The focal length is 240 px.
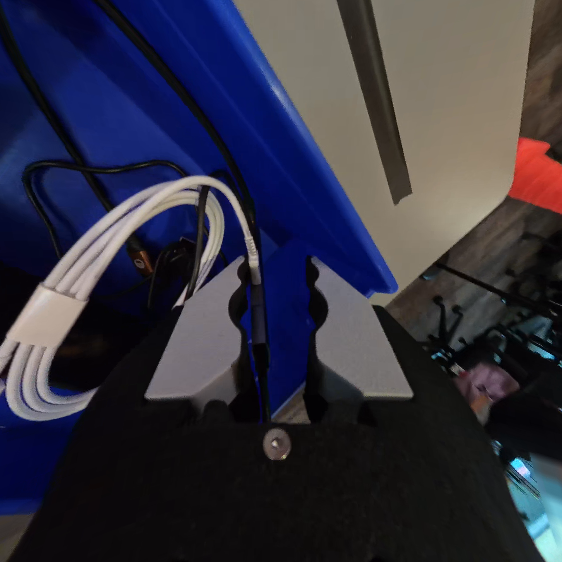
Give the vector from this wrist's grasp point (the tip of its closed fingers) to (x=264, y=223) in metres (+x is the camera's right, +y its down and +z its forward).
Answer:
(-0.013, -0.032, 0.042)

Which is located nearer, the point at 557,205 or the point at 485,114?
the point at 485,114

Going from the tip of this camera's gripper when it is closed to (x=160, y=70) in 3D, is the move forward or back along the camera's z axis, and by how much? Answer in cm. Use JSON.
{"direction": "back", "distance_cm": 5.0}

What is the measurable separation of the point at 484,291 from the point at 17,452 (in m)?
2.794

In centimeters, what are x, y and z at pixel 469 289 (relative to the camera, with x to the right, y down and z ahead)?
(156.3, 6.7, 195.7)

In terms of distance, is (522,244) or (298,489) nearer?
(298,489)

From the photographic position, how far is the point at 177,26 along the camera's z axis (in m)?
0.074

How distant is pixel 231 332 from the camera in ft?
0.267

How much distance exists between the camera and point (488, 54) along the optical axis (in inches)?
8.16

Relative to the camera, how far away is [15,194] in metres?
0.126

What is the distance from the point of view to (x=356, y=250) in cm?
12.6

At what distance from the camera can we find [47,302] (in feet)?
0.300

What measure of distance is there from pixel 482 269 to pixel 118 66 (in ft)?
7.950

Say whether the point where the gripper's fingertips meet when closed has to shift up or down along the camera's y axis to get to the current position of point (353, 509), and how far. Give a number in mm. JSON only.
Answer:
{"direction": "down", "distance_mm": 55}

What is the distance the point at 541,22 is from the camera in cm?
100.2

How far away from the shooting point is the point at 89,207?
5.60 inches

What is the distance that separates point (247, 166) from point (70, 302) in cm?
10.9

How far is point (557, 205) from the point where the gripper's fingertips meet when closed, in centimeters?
170.7

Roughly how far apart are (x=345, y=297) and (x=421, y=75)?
0.703 ft

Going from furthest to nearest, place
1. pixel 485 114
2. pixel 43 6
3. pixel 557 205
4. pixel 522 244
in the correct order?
pixel 522 244
pixel 557 205
pixel 485 114
pixel 43 6

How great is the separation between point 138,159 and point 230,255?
86 mm

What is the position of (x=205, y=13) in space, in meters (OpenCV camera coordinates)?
(-0.019, -0.068, 0.060)

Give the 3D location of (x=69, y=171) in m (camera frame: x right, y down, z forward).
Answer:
(-0.118, -0.061, 0.131)

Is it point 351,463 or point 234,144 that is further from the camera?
point 234,144

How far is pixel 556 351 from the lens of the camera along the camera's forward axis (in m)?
2.347

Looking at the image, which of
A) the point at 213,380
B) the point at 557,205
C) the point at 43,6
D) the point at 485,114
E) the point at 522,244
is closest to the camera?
the point at 213,380

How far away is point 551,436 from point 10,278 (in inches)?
75.51
